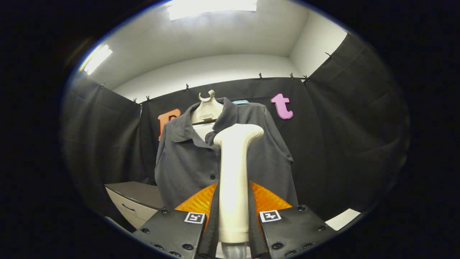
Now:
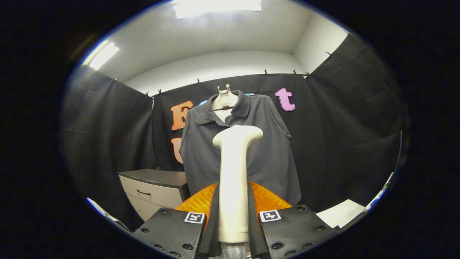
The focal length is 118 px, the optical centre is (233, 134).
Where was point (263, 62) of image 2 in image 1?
[257, 65]
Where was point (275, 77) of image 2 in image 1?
[270, 81]
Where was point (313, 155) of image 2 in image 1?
[313, 167]
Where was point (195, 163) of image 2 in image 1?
[171, 186]
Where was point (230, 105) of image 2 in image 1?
[213, 117]
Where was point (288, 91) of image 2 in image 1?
[285, 96]
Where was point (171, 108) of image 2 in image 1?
[159, 117]
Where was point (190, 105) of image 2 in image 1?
[178, 114]
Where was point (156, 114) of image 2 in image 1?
[143, 122]
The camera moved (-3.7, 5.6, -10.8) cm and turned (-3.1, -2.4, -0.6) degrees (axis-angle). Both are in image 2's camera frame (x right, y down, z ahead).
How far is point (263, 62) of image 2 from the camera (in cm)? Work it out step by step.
In image 1: (257, 65)
Lens distortion: too large to triangulate
Depth by eye: about 176.9 cm
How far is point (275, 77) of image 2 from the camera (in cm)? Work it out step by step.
In image 1: (270, 81)
Lens distortion: too large to triangulate
Depth by eye: about 113.3 cm
